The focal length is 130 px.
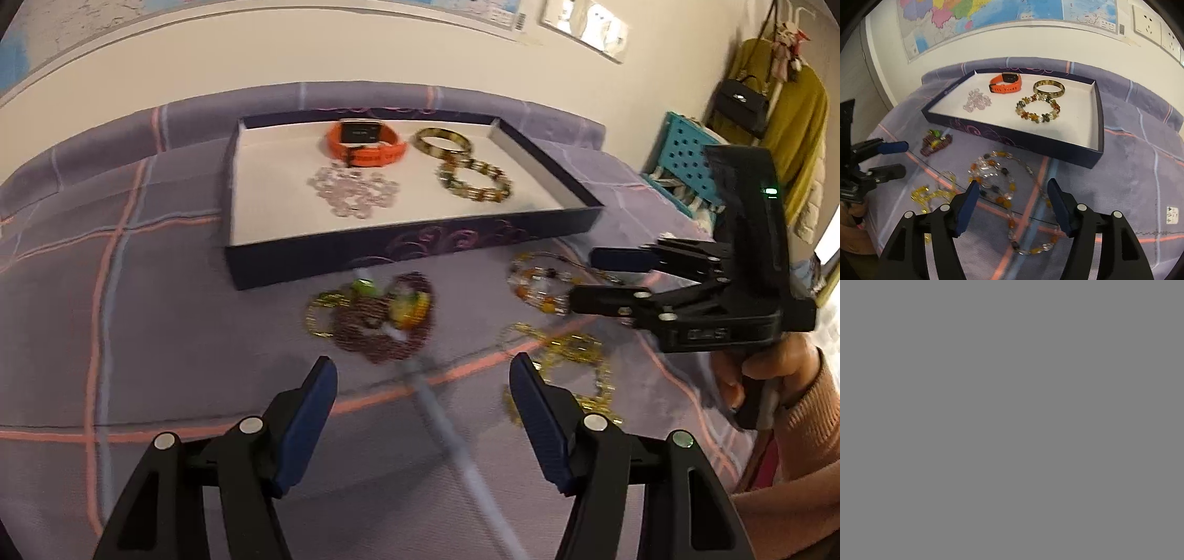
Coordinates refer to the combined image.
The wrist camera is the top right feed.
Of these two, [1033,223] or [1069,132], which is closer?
[1033,223]

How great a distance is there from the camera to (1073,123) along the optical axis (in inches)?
6.77

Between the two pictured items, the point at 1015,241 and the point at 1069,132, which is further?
the point at 1069,132

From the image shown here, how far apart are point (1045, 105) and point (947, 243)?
0.21 m

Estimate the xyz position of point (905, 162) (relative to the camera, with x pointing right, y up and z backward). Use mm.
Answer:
(-182, -23, -169)

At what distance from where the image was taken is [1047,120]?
0.17 m

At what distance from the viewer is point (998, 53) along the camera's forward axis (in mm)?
313

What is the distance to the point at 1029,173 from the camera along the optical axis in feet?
0.45

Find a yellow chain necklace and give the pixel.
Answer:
[930,196]

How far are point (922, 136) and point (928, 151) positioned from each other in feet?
0.19

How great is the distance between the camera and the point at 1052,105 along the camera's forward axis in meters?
0.19

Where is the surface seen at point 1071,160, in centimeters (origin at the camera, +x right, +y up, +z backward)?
(6.4, -1.2, -13.1)

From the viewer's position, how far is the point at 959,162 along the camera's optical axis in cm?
15.6

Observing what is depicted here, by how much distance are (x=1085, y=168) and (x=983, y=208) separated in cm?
11.5

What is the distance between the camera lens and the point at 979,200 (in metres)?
0.12

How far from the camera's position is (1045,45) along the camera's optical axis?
0.25m

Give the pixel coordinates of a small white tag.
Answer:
[1172, 215]

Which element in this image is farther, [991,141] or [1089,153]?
[991,141]

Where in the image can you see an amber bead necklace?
[1003,189]

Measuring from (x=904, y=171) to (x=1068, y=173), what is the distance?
0.605 feet

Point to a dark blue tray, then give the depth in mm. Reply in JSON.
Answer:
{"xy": [1033, 148], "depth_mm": 145}
